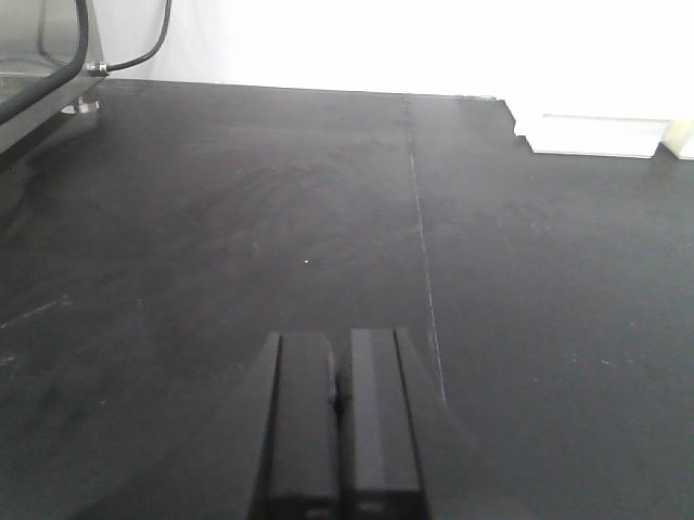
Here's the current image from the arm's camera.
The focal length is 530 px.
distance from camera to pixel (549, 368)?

about 32.5 centimetres

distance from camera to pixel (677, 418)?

about 29.6 centimetres

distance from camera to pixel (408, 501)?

about 6.9 centimetres

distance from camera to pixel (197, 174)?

about 53.5 centimetres

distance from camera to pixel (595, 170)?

about 56.9 centimetres

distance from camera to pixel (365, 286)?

about 38.8 centimetres

